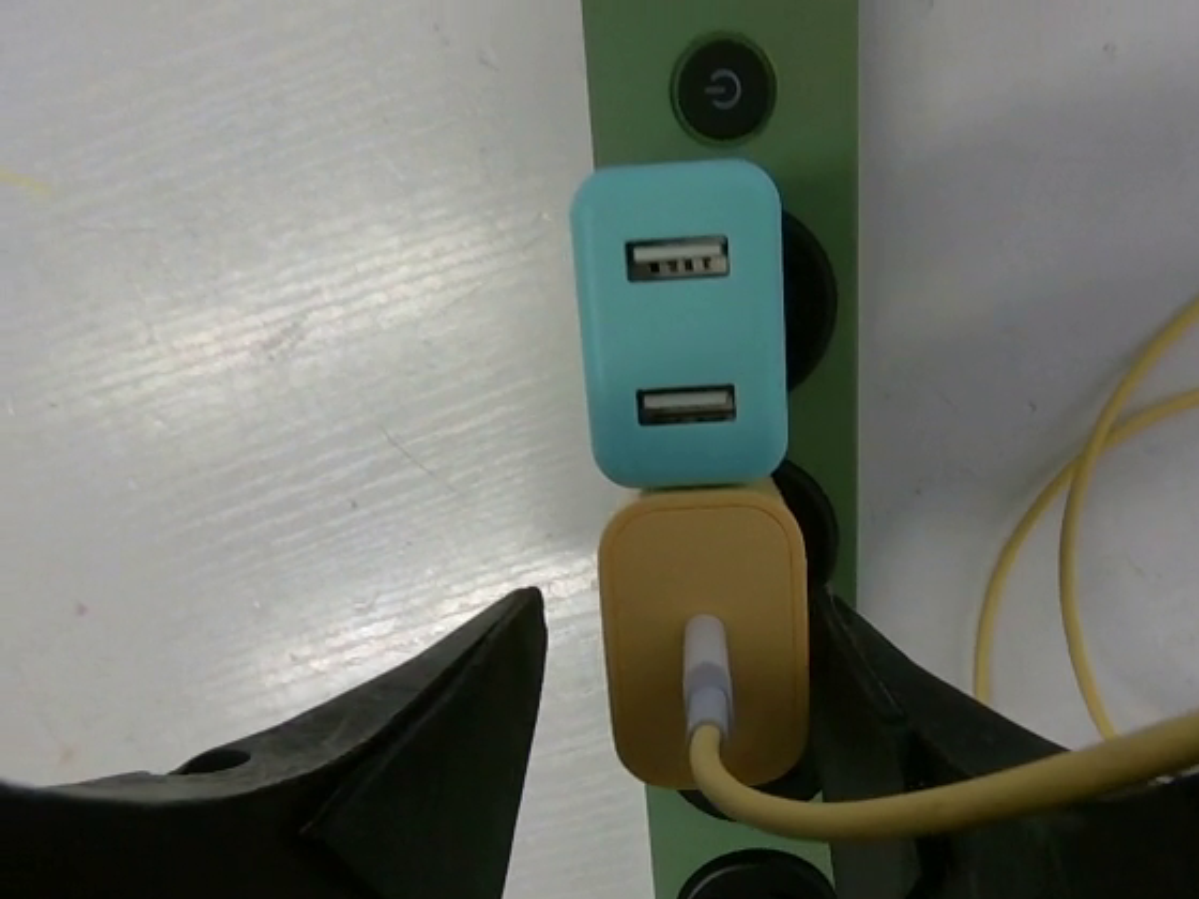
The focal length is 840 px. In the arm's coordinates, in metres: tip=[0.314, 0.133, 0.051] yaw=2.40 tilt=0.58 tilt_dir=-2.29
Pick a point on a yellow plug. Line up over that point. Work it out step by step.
Yellow plug: at (716, 553)
Where the gripper would land: (672, 611)
Error right in the image: about 0.009 m
Error up in the image: about 0.023 m
Image right, in the arm's axes = (cos(yaw), sin(yaw)) = (cos(2.40), sin(2.40)) = (-0.737, 0.675)
Image up, in the arm's axes = (-sin(yaw), cos(yaw)) = (-0.675, -0.737)
Move = error right * image right + error up * image up = 0.009 * (-0.737, 0.675) + 0.023 * (-0.675, -0.737) = (-0.022, -0.011) m
Goal = tip + move = (0.314, 0.133) + (-0.022, -0.011) = (0.292, 0.122) m
Distance to move = sqrt((-0.022)^2 + (-0.011)^2) = 0.025 m
Lined up before the move (within 0.02 m)? 0.025 >= 0.02, so no
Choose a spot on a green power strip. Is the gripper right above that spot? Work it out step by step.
Green power strip: at (696, 78)
Where the gripper would land: (672, 611)
Error right in the image: about 0.005 m
Error up in the image: about 0.088 m
Image right, in the arm's axes = (cos(yaw), sin(yaw)) = (cos(2.40), sin(2.40)) = (-0.737, 0.675)
Image up, in the arm's axes = (-sin(yaw), cos(yaw)) = (-0.675, -0.737)
Move = error right * image right + error up * image up = 0.005 * (-0.737, 0.675) + 0.088 * (-0.675, -0.737) = (-0.063, -0.061) m
Goal = tip + move = (0.314, 0.133) + (-0.063, -0.061) = (0.251, 0.072) m
Distance to move = sqrt((-0.063)^2 + (-0.061)^2) = 0.088 m
Lined up (within 0.02 m)? 0.088 >= 0.02, so no
